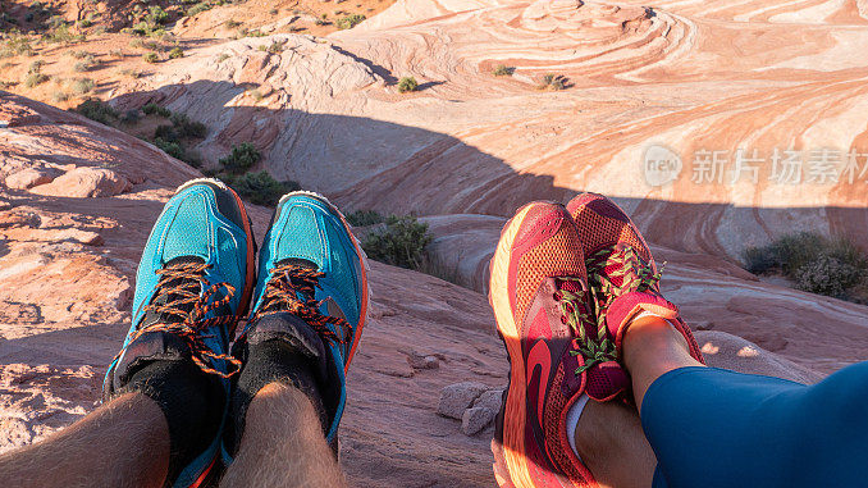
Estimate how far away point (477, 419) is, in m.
2.12
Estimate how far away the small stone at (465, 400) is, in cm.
226.6
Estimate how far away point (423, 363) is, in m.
2.83
